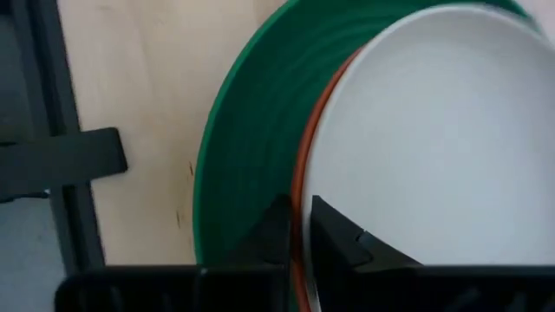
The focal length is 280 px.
### How far away from the viewer does the spot at pixel x=496, y=28 sit?
~5.0 inches

### Tell me how far into the scene the spot at pixel x=274, y=148 sits, measured from the camera.
~6.4 inches

### What's the depth to the spot at pixel x=517, y=222?
~6.0 inches

### What depth does the camera see the spot at pixel x=56, y=153 at?
~5.3 inches

### I need to know if the spot at pixel x=206, y=203 is closer than 4.4 inches to the camera.
no

